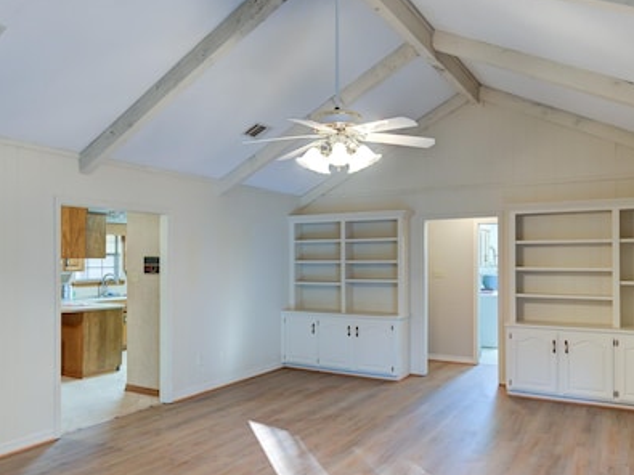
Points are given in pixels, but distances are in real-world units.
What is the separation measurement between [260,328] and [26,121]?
3.97 m

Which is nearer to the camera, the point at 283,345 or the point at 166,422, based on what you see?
the point at 166,422

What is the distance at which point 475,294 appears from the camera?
308 inches

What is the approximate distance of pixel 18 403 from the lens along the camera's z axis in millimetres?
4262

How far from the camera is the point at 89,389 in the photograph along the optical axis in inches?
250

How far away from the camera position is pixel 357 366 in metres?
6.94

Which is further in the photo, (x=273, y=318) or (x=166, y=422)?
(x=273, y=318)

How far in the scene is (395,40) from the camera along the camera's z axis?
5.11 m

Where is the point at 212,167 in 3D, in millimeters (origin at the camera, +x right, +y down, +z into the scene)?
(-1210, -802, 6112)

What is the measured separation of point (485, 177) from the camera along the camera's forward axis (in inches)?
263

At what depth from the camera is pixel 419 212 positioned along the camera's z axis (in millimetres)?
7082

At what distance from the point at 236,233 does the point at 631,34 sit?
4746 mm

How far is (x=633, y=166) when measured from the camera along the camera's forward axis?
5.85 meters

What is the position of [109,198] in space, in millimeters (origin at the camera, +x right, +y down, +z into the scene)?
(-2010, -378, 5095)

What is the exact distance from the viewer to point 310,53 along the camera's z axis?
4.84m

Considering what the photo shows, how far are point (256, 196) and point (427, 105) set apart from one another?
8.26 feet

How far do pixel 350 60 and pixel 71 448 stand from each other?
4.27 metres

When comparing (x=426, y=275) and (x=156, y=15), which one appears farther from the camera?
(x=426, y=275)

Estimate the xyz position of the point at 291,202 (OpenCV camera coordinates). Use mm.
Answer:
(-385, -504, 7827)

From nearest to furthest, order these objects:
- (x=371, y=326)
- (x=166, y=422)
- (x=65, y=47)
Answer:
1. (x=65, y=47)
2. (x=166, y=422)
3. (x=371, y=326)

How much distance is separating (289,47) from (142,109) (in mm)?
1376

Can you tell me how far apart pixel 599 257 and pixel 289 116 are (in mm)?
3806

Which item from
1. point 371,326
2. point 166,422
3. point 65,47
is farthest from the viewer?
point 371,326
